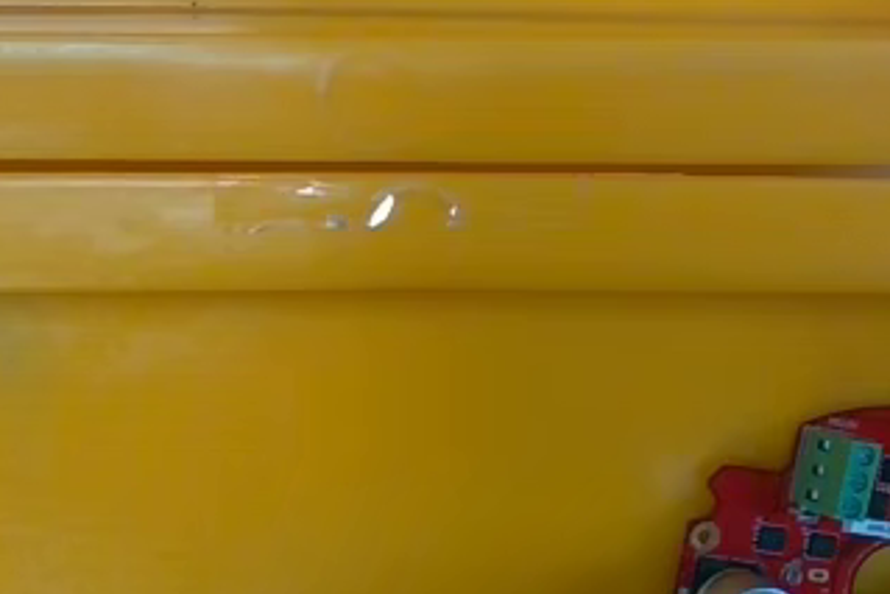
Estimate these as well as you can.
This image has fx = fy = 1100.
open gripper how much for the green terminal block? Tell me briefly. The width of the green terminal block is 16 mm.
Which has the larger distance to the camera, the yellow bin or the green terminal block? Use a full sentence. When the yellow bin and the green terminal block are compared by camera distance, the farther is the green terminal block.
